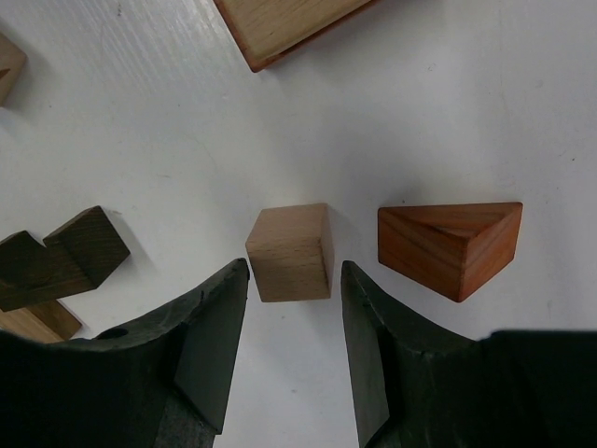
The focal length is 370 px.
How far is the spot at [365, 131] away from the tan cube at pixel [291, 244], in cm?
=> roughly 5.3 cm
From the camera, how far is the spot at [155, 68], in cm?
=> roughly 14.3 cm
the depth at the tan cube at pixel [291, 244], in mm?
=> roughly 136 mm
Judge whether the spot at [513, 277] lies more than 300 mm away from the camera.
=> no
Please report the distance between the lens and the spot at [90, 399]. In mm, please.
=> roughly 50 mm
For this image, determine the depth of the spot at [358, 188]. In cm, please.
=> roughly 15.7 cm
